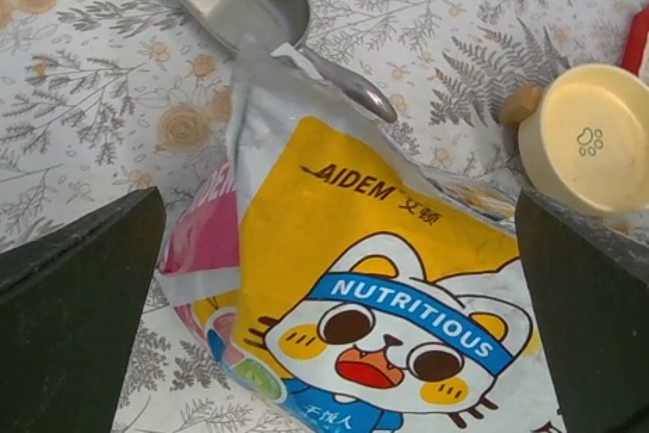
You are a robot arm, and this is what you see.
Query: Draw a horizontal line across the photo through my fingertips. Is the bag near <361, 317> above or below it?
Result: In the photo, the bag near <361, 317> is below the fingertips.
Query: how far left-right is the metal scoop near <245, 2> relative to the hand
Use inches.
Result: Compared with the fingertips, the metal scoop near <245, 2> sits off to the side by 3.3 in to the left.
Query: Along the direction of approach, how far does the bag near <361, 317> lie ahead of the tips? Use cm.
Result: The forward offset of the bag near <361, 317> from the gripper's fingertips along the tool axis is 2.5 cm.
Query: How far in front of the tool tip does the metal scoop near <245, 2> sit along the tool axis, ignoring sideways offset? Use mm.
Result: For the fingertips to be even with the metal scoop near <245, 2>, the arm must advance 332 mm.
